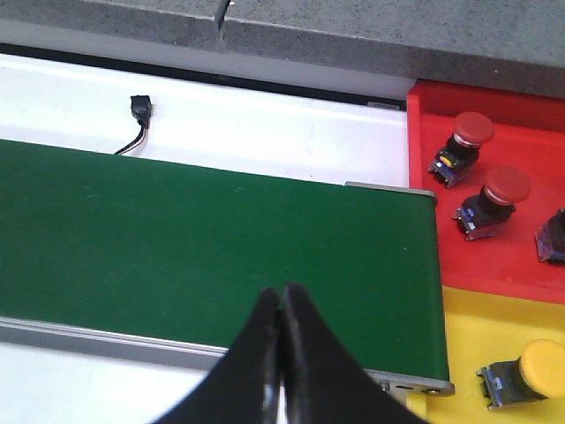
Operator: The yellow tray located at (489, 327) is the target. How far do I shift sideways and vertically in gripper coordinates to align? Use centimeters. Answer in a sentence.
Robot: The in-plane displacement from the gripper axis to the yellow tray located at (489, 327) amounts to 17.5 cm right and 16.1 cm down.
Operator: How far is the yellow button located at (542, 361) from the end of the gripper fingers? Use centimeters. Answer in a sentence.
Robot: From the end effector fingertips to the yellow button located at (542, 361) it is 25.2 cm.
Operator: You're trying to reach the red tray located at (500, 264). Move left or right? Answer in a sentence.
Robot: Horizontally, the red tray located at (500, 264) is offset from the gripper to the right.
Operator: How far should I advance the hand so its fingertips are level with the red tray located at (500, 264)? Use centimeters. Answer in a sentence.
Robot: For the fingertips to be even with the red tray located at (500, 264), the arm must advance 26.6 cm.
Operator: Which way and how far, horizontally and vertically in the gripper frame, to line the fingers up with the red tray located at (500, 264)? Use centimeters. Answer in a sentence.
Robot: To center the red tray located at (500, 264) on the tool axis, the gripper moves 20.2 cm right and 12.8 cm down.
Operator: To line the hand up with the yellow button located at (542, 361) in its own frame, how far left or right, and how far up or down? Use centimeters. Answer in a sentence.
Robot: The in-plane displacement from the gripper axis to the yellow button located at (542, 361) amounts to 16.9 cm right and 12.9 cm down.
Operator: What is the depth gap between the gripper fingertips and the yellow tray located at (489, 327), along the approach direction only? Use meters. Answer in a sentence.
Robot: In the gripper's forward direction, the gap from the tips to the yellow tray located at (489, 327) measures 0.217 m.
